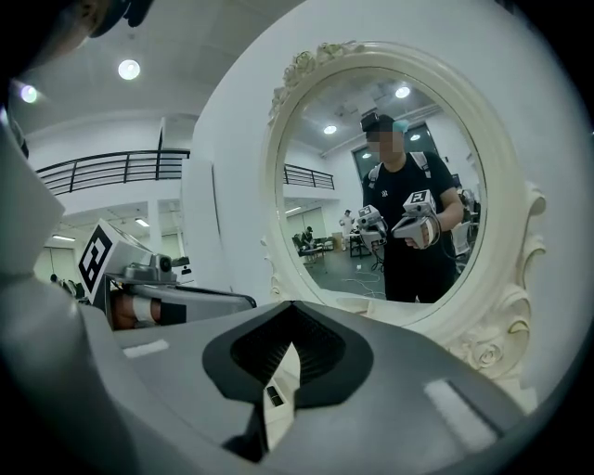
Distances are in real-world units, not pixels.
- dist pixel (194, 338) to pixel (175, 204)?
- roughly 421.5cm
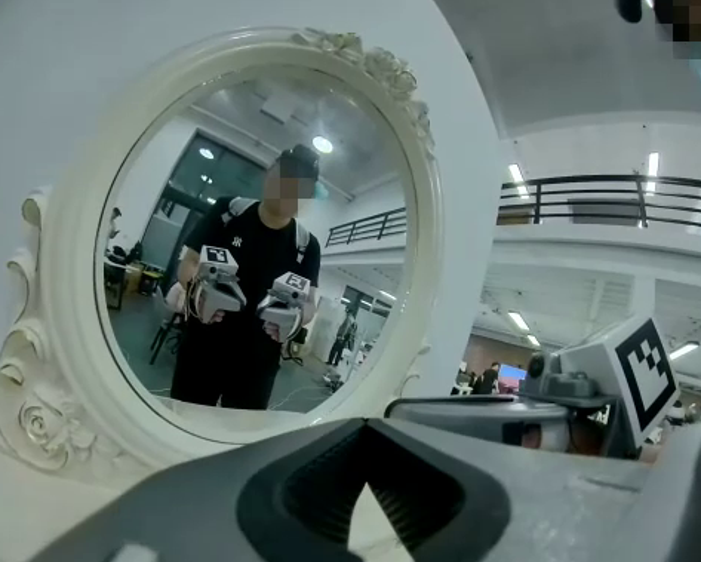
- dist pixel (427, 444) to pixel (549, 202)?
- roughly 346.2cm
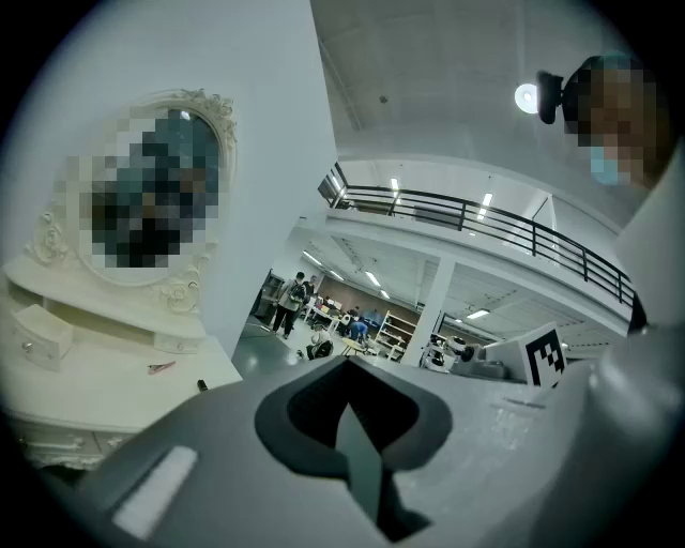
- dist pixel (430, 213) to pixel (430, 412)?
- roughly 322.3cm
